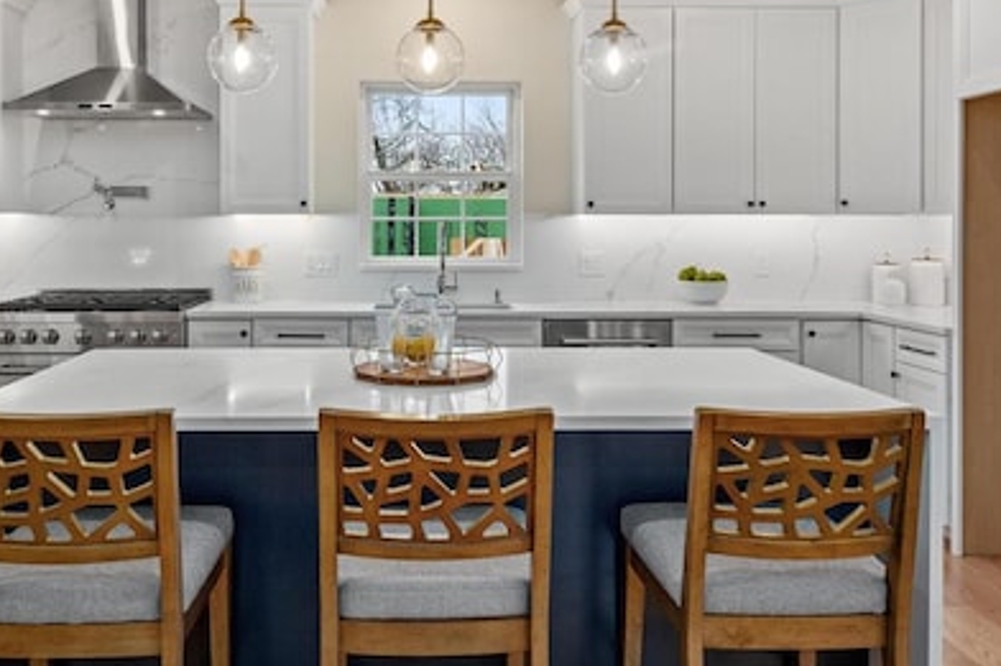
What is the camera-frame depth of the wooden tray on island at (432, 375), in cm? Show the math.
Edges: (353, 374), (495, 372)
Physical size across the line of sight ~ 36.6 cm
Size in the image = sqrt((495 - 353)**2 + (374 - 372)**2) = 142 px
Focal length ~ 1040 px
Depth = focal length * physical size / size in the image = 1040 * 36.6 / 142 = 268.1 cm
